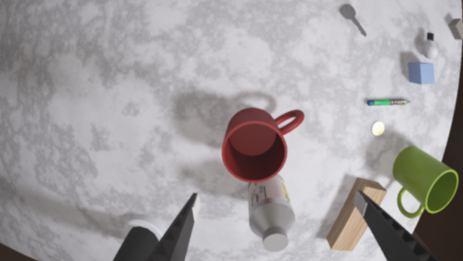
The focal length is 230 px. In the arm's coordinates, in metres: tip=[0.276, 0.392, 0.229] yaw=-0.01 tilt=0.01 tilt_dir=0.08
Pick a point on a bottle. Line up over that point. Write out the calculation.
Bottle: pixel (270, 213)
Going straight down, the gripper lands at: (261, 125)
Error right in the picture ≈ 0.007 m
Error up in the picture ≈ -0.081 m
Picture right, in the arm's axes = (cos(yaw), sin(yaw)) = (cos(-0.01), sin(-0.01)) = (1.000, -0.010)
Picture up, in the arm's axes = (-sin(yaw), cos(yaw)) = (0.010, 1.000)
Move = error right × picture right + error up × picture up = 0.007 × (1.000, -0.010) + (-0.081) × (0.010, 1.000) = (0.006, -0.081) m
Target = tip + move = (0.276, 0.392) + (0.006, -0.081) = (0.282, 0.311) m
Length of the move = √(0.006² + (-0.081)²) = 0.081 m
Lined up already (within 0.02 m)? 0.081 ≥ 0.02, so no
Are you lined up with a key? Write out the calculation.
Key: pixel (351, 15)
Going straight down, the gripper lands at: (261, 125)
Error right in the picture ≈ 0.131 m
Error up in the picture ≈ 0.170 m
Picture right, in the arm's axes = (cos(yaw), sin(yaw)) = (cos(-0.01), sin(-0.01)) = (1.000, -0.010)
Picture up, in the arm's axes = (-sin(yaw), cos(yaw)) = (0.010, 1.000)
Move = error right × picture right + error up × picture up = 0.131 × (1.000, -0.010) + 0.170 × (0.010, 1.000) = (0.133, 0.169) m
Target = tip + move = (0.276, 0.392) + (0.133, 0.169) = (0.409, 0.561) m
Length of the move = √(0.133² + 0.169²) = 0.215 m
Lined up (within 0.02 m)? 0.215 ≥ 0.02, so no
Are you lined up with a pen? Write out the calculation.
Pen: pixel (387, 102)
Going straight down, the gripper lands at: (261, 125)
Error right in the picture ≈ 0.201 m
Error up in the picture ≈ 0.045 m
Picture right, in the arm's axes = (cos(yaw), sin(yaw)) = (cos(-0.01), sin(-0.01)) = (1.000, -0.010)
Picture up, in the arm's axes = (-sin(yaw), cos(yaw)) = (0.010, 1.000)
Move = error right × picture right + error up × picture up = 0.201 × (1.000, -0.010) + 0.045 × (0.010, 1.000) = (0.201, 0.043) m
Target = tip + move = (0.276, 0.392) + (0.201, 0.043) = (0.477, 0.435) m
Length of the move = √(0.201² + 0.043²) = 0.206 m
Lined up (within 0.02 m)? 0.206 ≥ 0.02, so no
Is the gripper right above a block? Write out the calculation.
Block: pixel (351, 217)
Going straight down, the gripper lands at: (261, 125)
Error right in the picture ≈ 0.158 m
Error up in the picture ≈ -0.150 m
Picture right, in the arm's axes = (cos(yaw), sin(yaw)) = (cos(-0.01), sin(-0.01)) = (1.000, -0.010)
Picture up, in the arm's axes = (-sin(yaw), cos(yaw)) = (0.010, 1.000)
Move = error right × picture right + error up × picture up = 0.158 × (1.000, -0.010) + (-0.150) × (0.010, 1.000) = (0.157, -0.152) m
Target = tip + move = (0.276, 0.392) + (0.157, -0.152) = (0.433, 0.240) m
Length of the move = √(0.157² + (-0.152)²) = 0.219 m
Lined up (within 0.02 m)? 0.219 ≥ 0.02, so no
